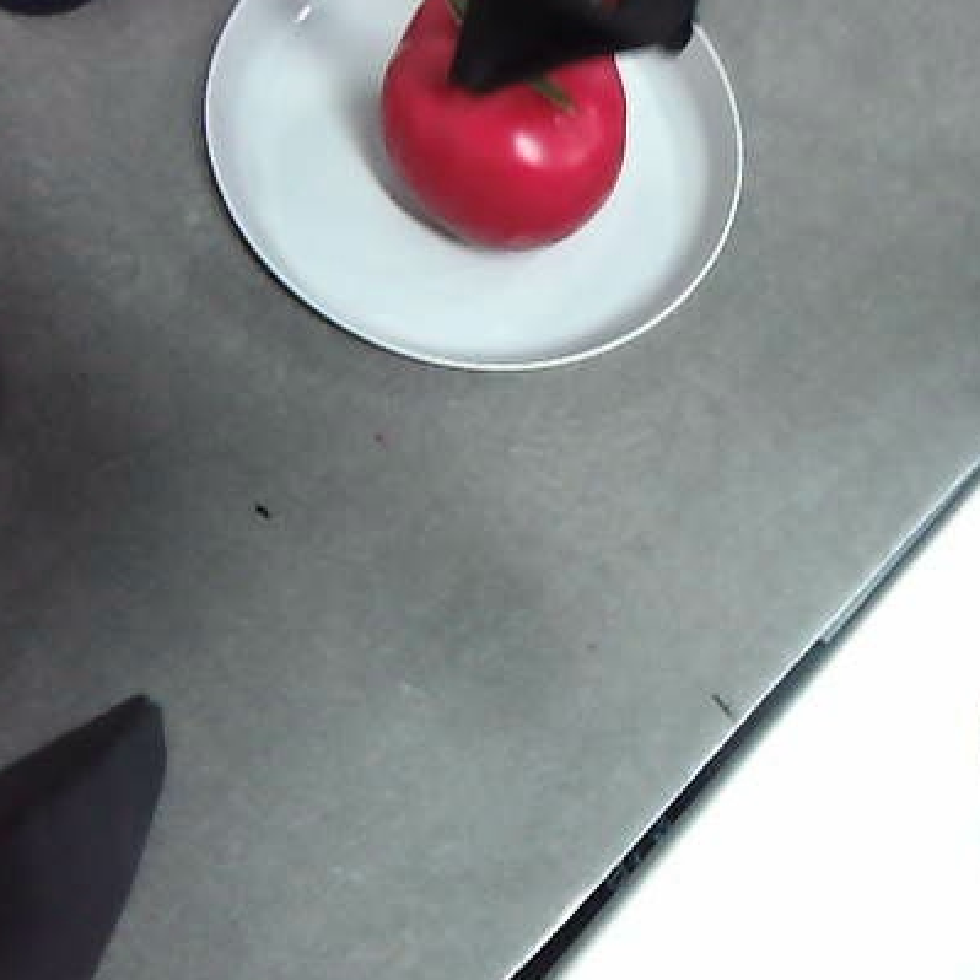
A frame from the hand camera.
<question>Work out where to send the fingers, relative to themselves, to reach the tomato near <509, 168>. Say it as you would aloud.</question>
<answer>Left by two centimetres; up by three centimetres; forward by twenty-five centimetres.</answer>
